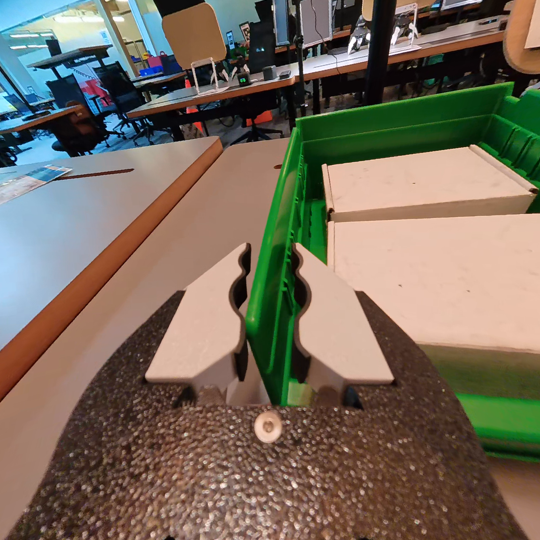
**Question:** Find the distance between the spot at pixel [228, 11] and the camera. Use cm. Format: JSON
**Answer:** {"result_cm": 441.3}

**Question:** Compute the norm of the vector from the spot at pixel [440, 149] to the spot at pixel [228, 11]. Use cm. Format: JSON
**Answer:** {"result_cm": 645.6}

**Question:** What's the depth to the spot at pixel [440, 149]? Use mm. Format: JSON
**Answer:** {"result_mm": 278}

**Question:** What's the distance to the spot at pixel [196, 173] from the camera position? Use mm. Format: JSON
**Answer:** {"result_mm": 470}

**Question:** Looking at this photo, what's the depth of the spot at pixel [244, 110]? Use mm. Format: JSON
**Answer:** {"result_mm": 1564}

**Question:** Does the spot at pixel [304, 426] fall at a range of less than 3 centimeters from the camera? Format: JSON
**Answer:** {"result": false}

